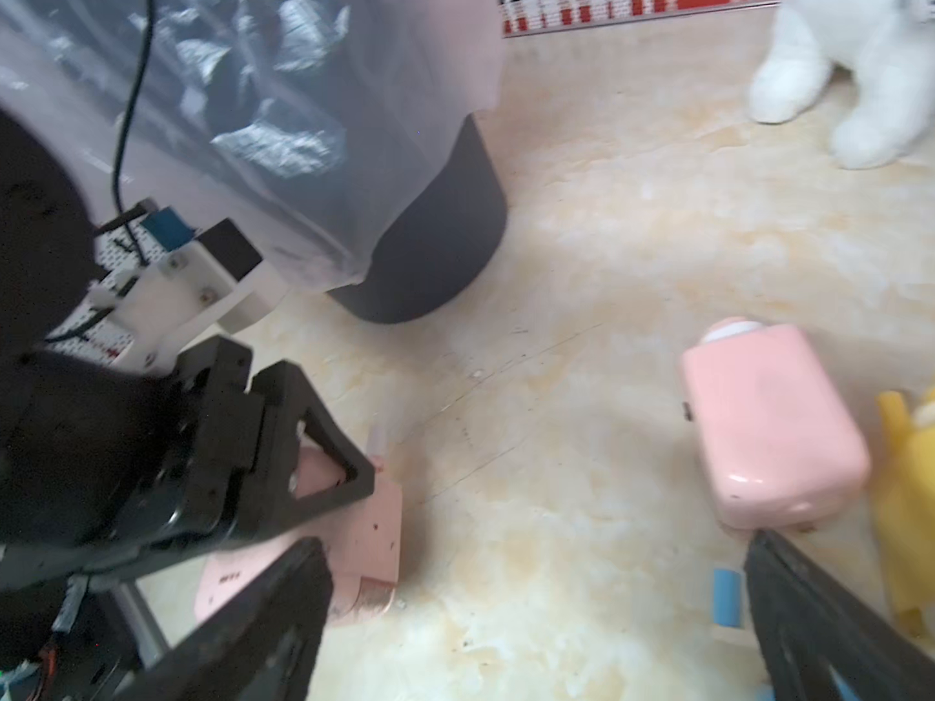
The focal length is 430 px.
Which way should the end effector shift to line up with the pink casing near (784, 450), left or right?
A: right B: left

A

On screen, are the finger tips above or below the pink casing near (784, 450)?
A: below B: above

A

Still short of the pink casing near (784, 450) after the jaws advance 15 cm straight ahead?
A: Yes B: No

B

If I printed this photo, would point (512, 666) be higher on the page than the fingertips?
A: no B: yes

A

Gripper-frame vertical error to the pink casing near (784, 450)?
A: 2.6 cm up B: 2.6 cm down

B

